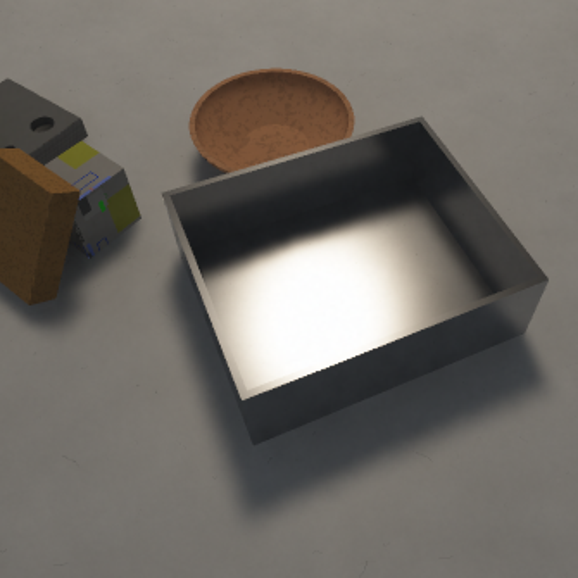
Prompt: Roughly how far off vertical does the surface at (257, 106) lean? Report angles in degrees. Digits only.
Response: 55

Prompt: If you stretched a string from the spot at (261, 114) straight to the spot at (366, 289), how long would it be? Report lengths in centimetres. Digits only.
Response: 18.2

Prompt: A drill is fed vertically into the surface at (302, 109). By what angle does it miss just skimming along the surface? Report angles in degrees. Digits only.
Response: 55

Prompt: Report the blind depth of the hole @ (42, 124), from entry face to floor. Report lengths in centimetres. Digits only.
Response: 0.8

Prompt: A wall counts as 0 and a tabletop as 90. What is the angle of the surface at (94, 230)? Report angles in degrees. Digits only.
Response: 0

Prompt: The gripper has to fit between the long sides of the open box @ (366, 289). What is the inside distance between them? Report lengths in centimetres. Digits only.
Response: 14.2

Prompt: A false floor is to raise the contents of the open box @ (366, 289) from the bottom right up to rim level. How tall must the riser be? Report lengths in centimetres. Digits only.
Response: 5.4

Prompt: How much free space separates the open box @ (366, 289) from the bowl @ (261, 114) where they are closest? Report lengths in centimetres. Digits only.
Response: 0.6

